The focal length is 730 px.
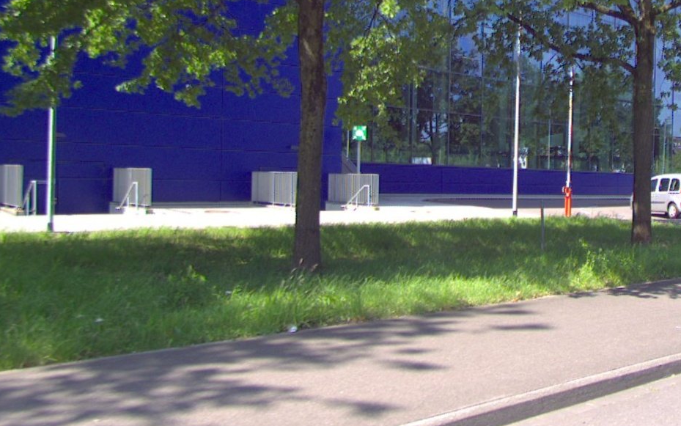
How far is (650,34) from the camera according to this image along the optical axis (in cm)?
1630

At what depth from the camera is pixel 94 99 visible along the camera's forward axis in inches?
918

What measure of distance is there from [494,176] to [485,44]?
26077 millimetres

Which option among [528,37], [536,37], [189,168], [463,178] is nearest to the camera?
[536,37]

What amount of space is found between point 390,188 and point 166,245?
25.4m

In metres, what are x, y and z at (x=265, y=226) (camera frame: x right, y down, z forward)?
(-1.68, 0.29, 17.25)

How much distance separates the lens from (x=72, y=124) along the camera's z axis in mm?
22999

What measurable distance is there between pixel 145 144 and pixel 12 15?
512 inches

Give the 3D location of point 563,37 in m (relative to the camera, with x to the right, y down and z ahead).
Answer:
(4.90, -3.74, 15.45)

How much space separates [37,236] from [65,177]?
9671mm

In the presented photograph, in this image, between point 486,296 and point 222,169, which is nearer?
point 486,296

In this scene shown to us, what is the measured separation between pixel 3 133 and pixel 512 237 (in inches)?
577

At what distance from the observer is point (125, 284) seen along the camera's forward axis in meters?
8.53

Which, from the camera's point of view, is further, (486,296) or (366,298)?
(486,296)

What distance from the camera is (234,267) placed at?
1219 centimetres

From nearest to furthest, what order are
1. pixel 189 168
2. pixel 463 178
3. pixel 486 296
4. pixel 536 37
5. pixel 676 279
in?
1. pixel 486 296
2. pixel 676 279
3. pixel 536 37
4. pixel 189 168
5. pixel 463 178

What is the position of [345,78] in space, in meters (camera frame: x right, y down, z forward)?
(0.14, -2.93, 16.46)

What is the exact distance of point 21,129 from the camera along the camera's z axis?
73.0 feet

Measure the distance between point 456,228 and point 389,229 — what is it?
185 cm

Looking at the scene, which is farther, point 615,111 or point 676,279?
point 615,111

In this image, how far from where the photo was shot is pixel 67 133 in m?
22.9

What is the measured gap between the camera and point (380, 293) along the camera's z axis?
7865 mm

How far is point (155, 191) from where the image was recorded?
2448 centimetres
